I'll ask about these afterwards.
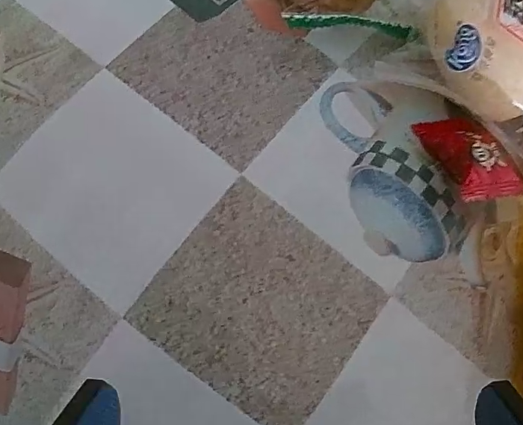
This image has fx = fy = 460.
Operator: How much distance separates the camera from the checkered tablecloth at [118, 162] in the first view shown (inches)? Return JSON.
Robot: {"value_in": 5.9}
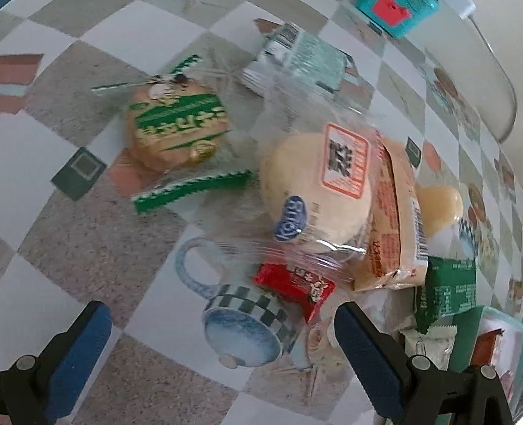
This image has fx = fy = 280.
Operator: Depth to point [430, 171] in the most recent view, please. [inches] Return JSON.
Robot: {"value_in": 8.6}
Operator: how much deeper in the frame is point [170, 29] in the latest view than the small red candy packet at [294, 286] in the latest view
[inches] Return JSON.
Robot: {"value_in": 1.0}
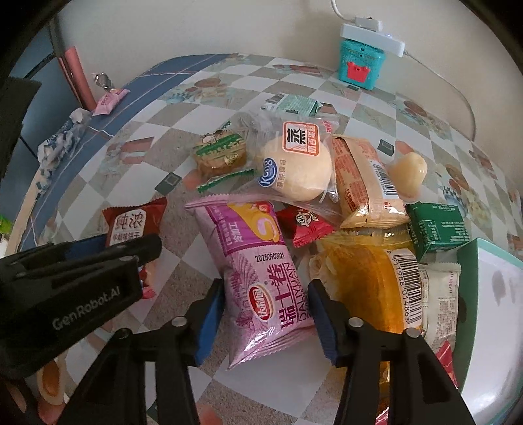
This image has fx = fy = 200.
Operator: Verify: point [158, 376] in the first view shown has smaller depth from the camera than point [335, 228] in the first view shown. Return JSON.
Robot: {"value": true}
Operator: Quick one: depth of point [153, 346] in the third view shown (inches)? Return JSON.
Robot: {"value_in": 2.4}
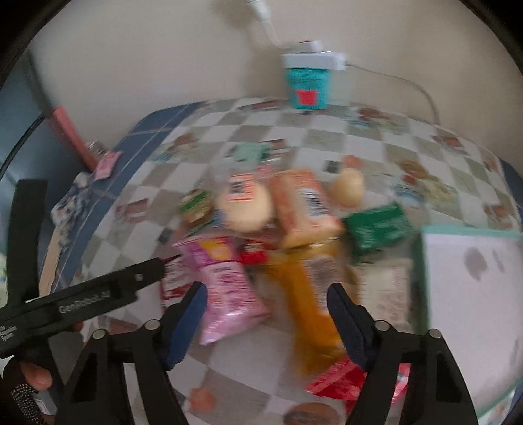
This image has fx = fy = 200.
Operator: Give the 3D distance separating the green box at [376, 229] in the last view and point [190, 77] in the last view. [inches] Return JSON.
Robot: {"value_in": 23.1}
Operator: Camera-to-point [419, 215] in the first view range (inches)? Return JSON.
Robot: {"value_in": 6.4}
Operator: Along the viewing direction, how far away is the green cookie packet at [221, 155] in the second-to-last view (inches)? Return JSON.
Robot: {"value_in": 6.2}
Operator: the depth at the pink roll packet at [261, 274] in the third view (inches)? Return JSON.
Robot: {"value_in": 3.9}
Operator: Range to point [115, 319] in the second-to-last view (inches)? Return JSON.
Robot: {"value_in": 4.7}
